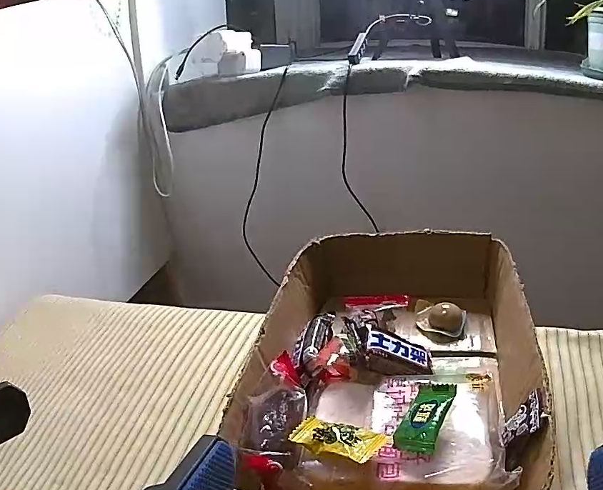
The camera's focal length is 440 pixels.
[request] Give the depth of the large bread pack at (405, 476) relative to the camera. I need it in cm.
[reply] It's roughly 19.2 cm from the lens.
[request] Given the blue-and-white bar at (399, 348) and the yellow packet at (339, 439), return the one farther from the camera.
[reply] The blue-and-white bar, it's more distant.
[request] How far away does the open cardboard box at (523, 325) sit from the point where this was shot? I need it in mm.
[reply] Around 259 mm.
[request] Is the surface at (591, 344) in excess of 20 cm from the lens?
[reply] Yes
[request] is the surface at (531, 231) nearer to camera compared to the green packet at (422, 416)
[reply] No
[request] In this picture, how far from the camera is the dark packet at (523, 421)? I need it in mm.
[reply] I'd say 200 mm.
